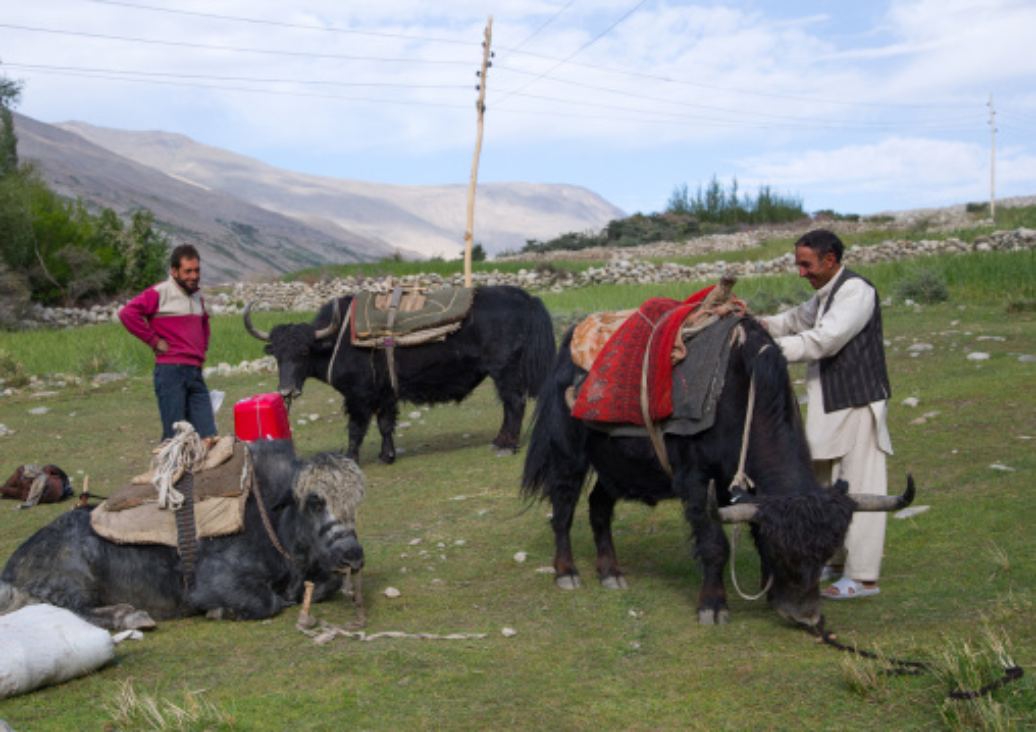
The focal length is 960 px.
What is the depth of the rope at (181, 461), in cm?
435.5
